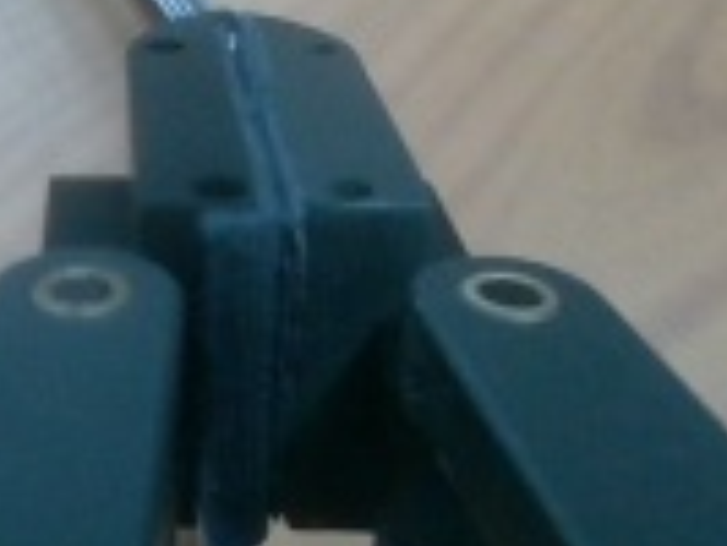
Camera distance of point (631,368)?
[A] 0.04 m
[B] 0.07 m
[B]
At what distance from the camera does point (57,368) appear?
[A] 0.03 m
[B] 0.07 m
[B]
Is point (614,232) more in the foreground than point (281,161)?
[A] No
[B] Yes
[A]
